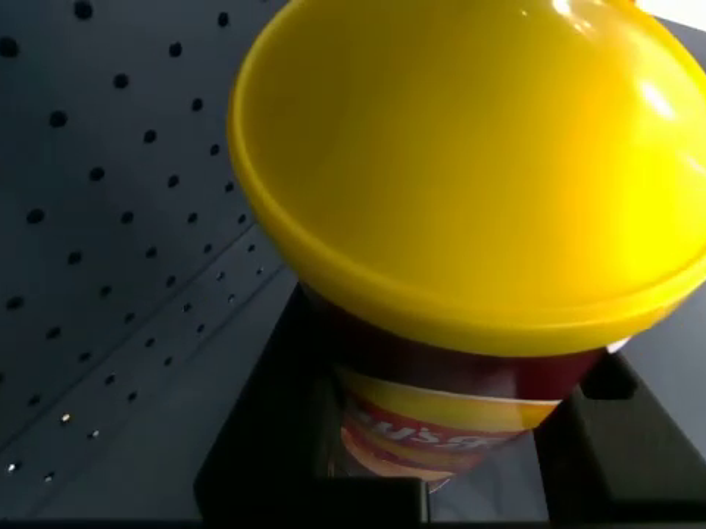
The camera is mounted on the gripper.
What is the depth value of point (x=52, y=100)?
186 mm
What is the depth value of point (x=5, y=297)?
202 mm
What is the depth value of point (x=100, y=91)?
198 mm
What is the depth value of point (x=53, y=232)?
205 mm
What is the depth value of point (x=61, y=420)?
252 mm
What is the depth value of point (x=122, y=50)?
200 mm
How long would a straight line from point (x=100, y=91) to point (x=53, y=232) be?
61 mm
